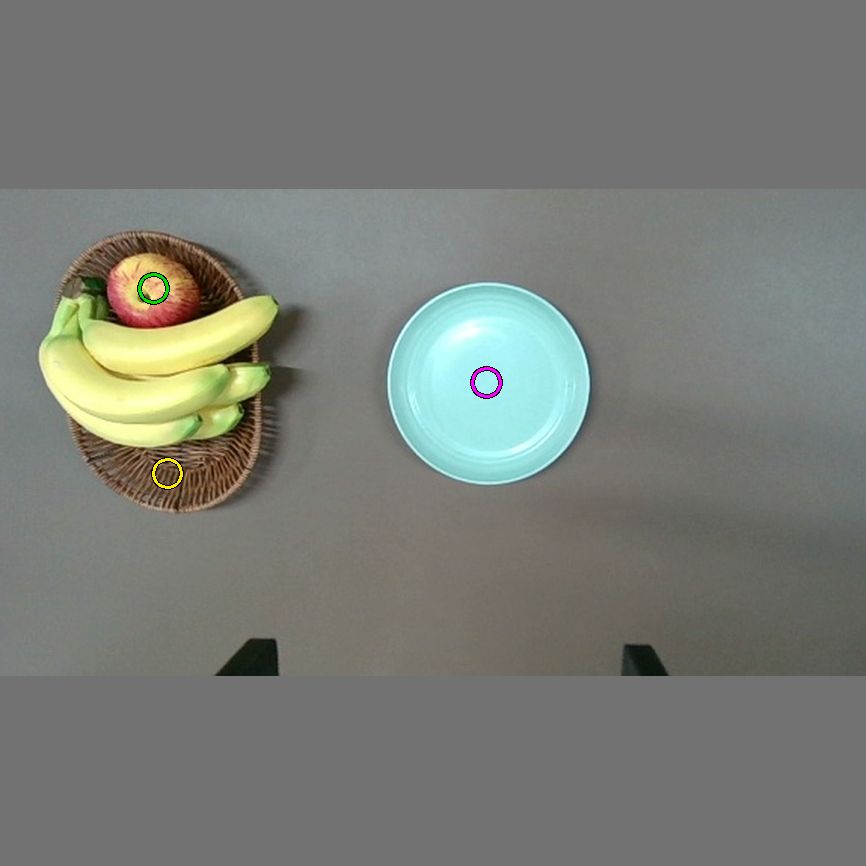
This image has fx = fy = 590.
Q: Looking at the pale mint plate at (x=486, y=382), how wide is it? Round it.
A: ~0.20 meters
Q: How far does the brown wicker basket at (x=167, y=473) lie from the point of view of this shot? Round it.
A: ~0.63 meters
